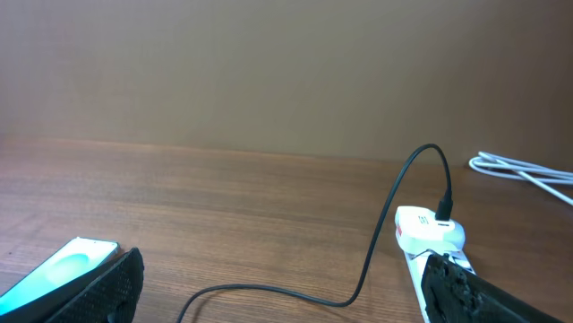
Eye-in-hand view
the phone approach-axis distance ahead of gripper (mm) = 196
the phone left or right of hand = left
